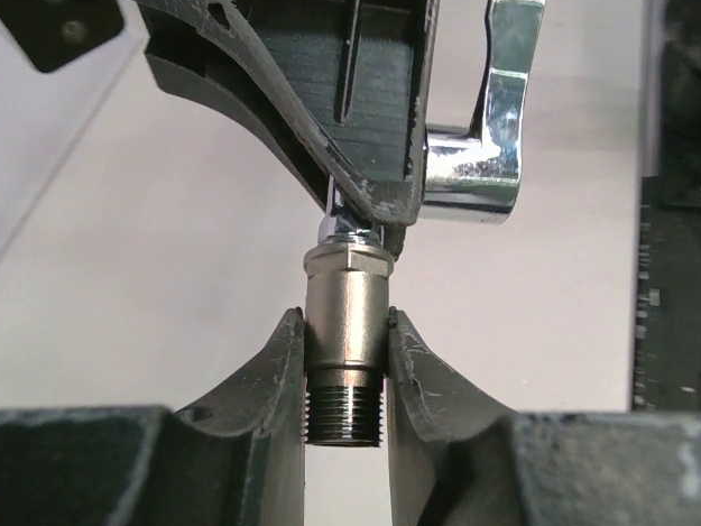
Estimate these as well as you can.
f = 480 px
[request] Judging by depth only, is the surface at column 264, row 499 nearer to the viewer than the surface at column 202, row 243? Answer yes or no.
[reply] yes
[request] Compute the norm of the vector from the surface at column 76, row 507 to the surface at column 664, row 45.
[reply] My estimate is 59.7 cm.
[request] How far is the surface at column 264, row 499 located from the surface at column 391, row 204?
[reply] The distance is about 8.3 cm.
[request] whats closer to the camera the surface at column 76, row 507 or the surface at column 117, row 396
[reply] The surface at column 76, row 507 is closest.
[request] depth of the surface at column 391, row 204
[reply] I'd say 12.8 cm.
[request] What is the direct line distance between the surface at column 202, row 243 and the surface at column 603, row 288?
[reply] Around 38.7 cm, point to point.
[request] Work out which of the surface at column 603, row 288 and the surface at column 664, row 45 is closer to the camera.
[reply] The surface at column 603, row 288, I think.
